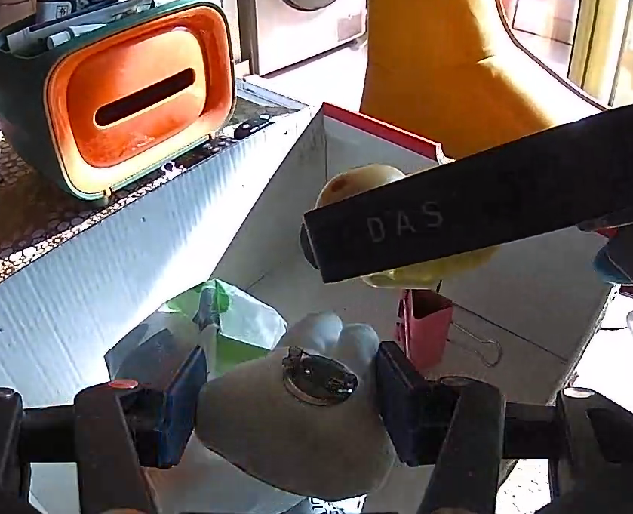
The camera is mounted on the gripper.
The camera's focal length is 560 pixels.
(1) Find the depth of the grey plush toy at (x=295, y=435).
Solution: about 12.1 cm
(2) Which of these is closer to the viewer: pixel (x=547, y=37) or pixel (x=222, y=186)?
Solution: pixel (x=222, y=186)
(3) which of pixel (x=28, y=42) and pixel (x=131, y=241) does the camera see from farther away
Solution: pixel (x=28, y=42)
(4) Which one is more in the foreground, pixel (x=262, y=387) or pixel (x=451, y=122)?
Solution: pixel (x=262, y=387)
